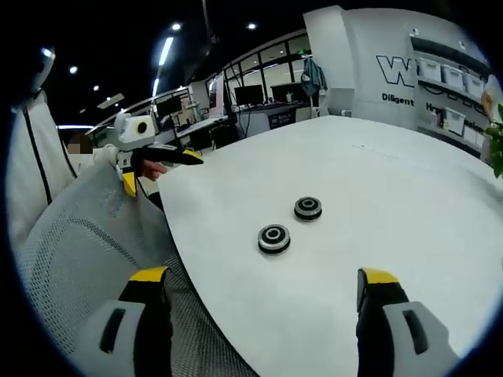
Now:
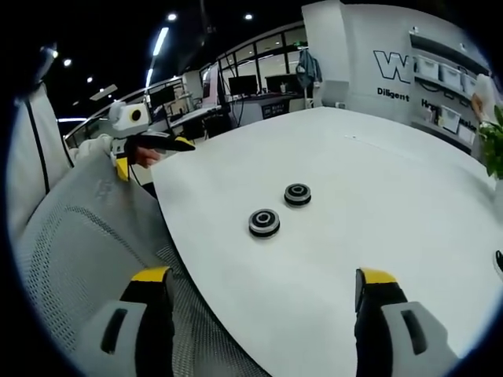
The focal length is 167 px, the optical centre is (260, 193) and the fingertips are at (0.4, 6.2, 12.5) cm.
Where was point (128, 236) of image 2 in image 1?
[133, 250]
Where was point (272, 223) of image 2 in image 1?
[282, 239]
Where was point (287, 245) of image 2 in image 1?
[297, 261]
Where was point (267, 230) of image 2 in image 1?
[277, 247]
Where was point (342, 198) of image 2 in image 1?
[352, 210]
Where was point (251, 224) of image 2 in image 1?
[261, 240]
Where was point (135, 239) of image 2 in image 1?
[141, 252]
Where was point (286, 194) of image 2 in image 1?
[296, 208]
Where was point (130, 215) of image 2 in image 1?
[136, 229]
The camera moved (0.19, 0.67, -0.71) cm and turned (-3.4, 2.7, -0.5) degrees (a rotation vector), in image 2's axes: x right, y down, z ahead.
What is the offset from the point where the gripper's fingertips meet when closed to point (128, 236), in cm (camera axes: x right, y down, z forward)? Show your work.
In image 1: (133, 250)
Lens distortion: too large to triangulate
Depth by eye ≈ 18.7 cm
Right of the camera ≈ -19.9 cm
Down from the camera ≈ 6.6 cm
Offset = (right, down, depth) − fingertips = (-19.9, 6.6, 18.7) − (0.4, 6.2, 12.5) = (-20.3, 0.4, 6.2) cm
Would closing now pinch that exact spot? no
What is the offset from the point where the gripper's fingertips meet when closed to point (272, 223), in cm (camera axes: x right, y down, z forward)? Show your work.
In image 1: (282, 239)
Lens distortion: small
Without the rotation = (282, 239) rotated by (3.4, -2.7, 0.5) degrees = (273, 228)
Parallax in y = 228 − 223 = 5 px, too small to triangulate
Depth by eye ≈ 21.6 cm
Right of the camera = (x − centre x) × depth / focal length = (272 − 260) × 21.6 / 167 = 1.6 cm
Down from the camera = (y − centre y) × depth / focal length = (223 − 193) × 21.6 / 167 = 3.9 cm
Offset = (right, down, depth) − fingertips = (1.6, 3.9, 21.6) − (0.4, 6.2, 12.5) = (1.2, -2.3, 9.1) cm
Would closing now pinch that exact spot? no
